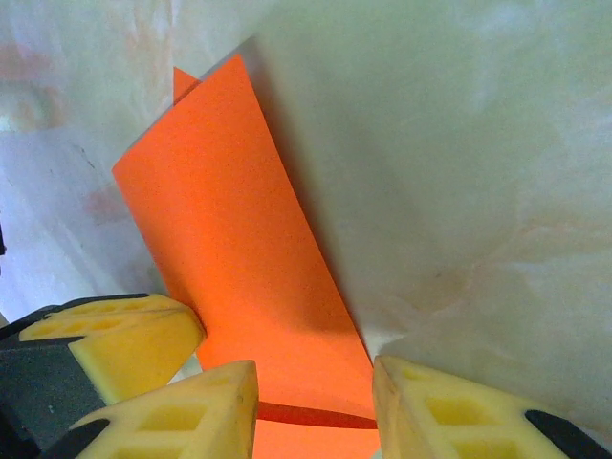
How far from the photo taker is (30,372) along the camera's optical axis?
122mm

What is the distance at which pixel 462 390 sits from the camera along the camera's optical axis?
71 mm

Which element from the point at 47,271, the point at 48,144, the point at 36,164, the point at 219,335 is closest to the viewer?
the point at 219,335

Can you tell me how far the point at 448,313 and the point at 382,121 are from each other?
4.0 centimetres

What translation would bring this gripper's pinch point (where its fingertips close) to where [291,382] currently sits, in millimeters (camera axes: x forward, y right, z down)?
(26, -7, 13)

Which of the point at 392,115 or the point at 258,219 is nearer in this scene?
the point at 392,115

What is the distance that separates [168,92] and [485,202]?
0.095 m

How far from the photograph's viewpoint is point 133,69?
4.73 inches

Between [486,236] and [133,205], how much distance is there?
0.448 ft

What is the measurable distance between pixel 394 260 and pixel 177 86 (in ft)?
0.261

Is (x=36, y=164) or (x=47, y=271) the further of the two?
(x=47, y=271)

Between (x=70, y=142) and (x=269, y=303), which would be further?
(x=70, y=142)

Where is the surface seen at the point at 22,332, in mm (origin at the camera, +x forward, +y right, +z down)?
(139, -108, 38)

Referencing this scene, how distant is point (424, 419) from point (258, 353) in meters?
0.074

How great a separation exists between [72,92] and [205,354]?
0.413 feet

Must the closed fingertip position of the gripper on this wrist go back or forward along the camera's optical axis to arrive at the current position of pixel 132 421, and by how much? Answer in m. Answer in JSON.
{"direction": "back", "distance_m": 0.029}

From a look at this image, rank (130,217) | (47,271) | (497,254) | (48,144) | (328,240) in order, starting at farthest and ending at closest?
(47,271)
(48,144)
(130,217)
(328,240)
(497,254)

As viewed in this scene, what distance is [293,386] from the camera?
0.120 metres

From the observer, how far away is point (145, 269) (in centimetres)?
17.3

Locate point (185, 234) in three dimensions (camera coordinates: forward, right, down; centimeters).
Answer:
(12.9, -4.3, 0.2)

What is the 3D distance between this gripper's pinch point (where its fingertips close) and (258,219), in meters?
0.043

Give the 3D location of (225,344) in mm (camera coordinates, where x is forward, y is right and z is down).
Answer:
(140, -32, 43)

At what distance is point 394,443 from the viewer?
74 millimetres

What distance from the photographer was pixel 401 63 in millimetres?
64

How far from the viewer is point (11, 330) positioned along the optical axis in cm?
14.7

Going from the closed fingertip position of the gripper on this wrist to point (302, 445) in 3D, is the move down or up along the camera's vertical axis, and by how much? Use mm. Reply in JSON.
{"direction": "down", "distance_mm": 39}

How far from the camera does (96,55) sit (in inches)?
5.25
